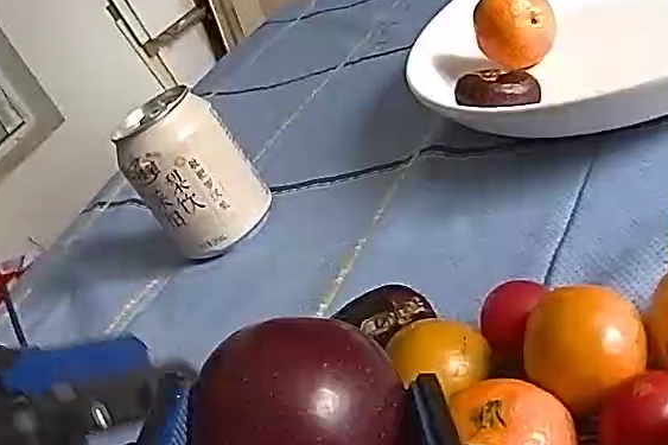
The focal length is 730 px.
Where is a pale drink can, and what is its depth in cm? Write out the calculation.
Location: (176, 147)
Edge pixels: (147, 205), (235, 140)
Span in pixels = √((235 − 147)² + (205 − 140)²) = 109 px
True span ≈ 6.2 cm
Distance = focal length × true span / span in pixels = 730 × 6.2 / 109 = 41.5 cm
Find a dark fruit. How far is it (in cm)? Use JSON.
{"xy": [294, 437], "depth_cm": 10.4}
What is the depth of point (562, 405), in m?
0.180
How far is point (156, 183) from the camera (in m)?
0.401
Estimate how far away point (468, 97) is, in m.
0.337
